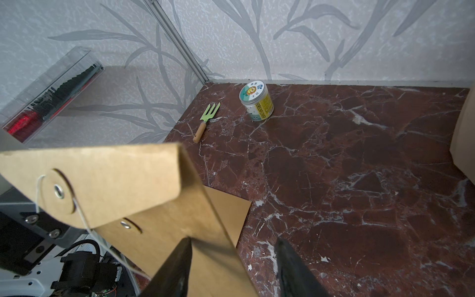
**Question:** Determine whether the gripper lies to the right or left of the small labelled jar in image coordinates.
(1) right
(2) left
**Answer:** (2) left

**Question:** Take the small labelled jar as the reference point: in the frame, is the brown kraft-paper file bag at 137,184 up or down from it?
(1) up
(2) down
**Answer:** (2) down

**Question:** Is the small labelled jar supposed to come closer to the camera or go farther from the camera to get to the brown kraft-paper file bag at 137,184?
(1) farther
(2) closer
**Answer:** (2) closer

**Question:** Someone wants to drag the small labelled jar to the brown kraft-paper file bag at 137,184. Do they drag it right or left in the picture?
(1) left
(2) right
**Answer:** (1) left

